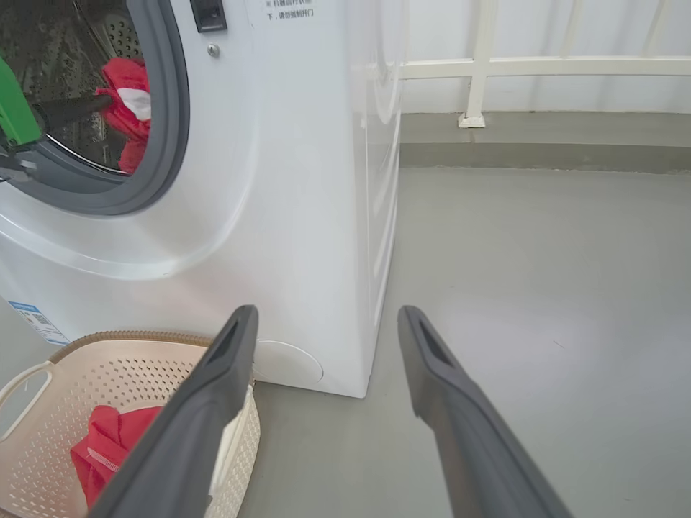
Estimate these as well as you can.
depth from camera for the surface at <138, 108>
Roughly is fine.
31cm or so.

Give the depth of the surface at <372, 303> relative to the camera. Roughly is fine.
40cm.

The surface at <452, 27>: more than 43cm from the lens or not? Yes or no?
yes

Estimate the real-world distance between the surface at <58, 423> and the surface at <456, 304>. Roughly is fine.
Somewhere around 60cm.

